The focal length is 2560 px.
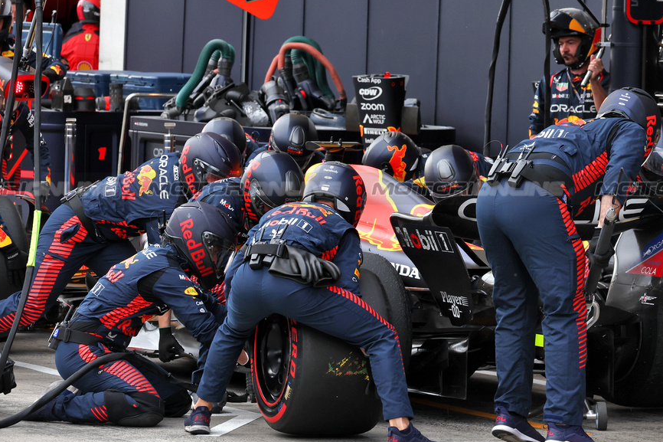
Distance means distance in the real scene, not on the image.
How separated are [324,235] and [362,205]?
135cm

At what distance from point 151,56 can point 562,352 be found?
26.3 m

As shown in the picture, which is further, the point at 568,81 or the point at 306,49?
the point at 306,49

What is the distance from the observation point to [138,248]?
19.1 meters

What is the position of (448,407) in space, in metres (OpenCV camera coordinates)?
(0.68, 1.08, 14.84)

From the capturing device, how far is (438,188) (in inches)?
639

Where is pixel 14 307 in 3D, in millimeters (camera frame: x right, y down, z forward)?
(-1991, 543, 16059)

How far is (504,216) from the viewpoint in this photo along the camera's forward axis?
1217cm

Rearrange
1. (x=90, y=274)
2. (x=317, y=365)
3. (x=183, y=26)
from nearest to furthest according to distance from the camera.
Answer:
(x=317, y=365), (x=90, y=274), (x=183, y=26)

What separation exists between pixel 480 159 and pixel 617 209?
469cm

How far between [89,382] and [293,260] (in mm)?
1735

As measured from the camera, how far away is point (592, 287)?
13196 millimetres

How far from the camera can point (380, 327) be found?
12.0 m

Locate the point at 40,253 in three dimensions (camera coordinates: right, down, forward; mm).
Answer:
(-1796, 199, 15819)

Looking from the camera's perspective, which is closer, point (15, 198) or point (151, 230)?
point (151, 230)

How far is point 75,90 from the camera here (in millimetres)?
25574

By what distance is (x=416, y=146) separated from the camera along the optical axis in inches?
706

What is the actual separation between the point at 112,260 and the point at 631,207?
3658 millimetres

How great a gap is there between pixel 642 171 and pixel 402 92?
977cm

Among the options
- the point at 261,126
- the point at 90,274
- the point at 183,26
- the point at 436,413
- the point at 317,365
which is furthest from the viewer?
the point at 183,26

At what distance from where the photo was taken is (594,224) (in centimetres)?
1391

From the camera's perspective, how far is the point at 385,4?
103ft

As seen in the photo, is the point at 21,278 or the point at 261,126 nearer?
the point at 21,278
